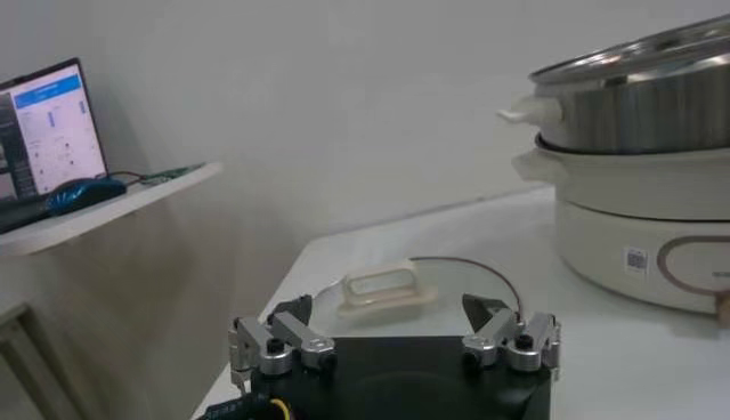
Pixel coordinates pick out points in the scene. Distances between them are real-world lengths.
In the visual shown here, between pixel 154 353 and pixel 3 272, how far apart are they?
46.3 cm

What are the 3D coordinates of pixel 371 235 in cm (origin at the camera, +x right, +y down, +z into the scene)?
(1.2, 3.8, 72.8)

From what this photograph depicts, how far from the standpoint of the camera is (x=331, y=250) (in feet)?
2.323

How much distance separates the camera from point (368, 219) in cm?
78.6

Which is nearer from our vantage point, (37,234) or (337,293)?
(37,234)

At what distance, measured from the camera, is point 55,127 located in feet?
2.461

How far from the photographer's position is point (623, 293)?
35.0 centimetres

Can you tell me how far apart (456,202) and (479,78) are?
23.2 centimetres

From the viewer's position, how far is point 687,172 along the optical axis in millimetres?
274

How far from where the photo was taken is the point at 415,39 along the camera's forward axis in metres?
0.662

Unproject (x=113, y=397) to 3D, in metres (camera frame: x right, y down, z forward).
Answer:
(-0.749, 0.539, 1.109)

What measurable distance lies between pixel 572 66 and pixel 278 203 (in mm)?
584

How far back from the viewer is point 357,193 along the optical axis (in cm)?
77.2

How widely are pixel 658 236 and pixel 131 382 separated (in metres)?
1.282

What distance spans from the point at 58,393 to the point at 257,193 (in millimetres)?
957

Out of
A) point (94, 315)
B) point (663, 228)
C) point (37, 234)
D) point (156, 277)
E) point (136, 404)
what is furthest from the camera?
point (136, 404)

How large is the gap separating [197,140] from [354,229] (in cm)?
38.1

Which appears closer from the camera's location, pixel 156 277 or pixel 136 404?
pixel 156 277

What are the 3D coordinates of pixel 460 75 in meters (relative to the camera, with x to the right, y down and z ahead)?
(0.169, -0.249, 0.668)

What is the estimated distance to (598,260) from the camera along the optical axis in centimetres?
36.3

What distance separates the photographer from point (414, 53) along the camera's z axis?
2.194 feet

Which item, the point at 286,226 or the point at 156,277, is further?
the point at 156,277

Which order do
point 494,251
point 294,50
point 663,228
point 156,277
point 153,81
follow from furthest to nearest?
point 156,277
point 153,81
point 294,50
point 494,251
point 663,228
